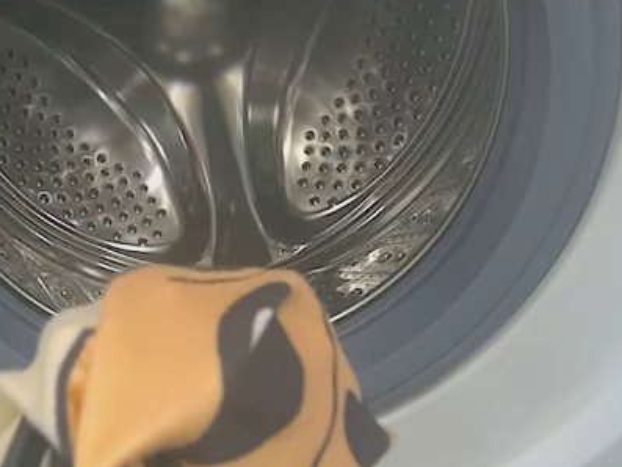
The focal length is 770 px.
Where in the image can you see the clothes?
(229, 383)

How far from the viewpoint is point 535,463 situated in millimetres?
417

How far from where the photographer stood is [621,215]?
0.38 metres

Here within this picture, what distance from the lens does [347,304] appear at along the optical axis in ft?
1.43

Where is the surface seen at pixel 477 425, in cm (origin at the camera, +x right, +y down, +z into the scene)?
(8.0, 9.7, 41.4)

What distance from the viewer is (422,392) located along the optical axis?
40.7 centimetres

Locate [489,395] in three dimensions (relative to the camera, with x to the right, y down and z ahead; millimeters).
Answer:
(85, 80, 408)

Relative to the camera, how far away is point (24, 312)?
402 millimetres

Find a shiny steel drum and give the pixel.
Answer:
[206,71]

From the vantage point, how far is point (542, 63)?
0.34 meters

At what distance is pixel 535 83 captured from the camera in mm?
353

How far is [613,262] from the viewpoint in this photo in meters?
0.38
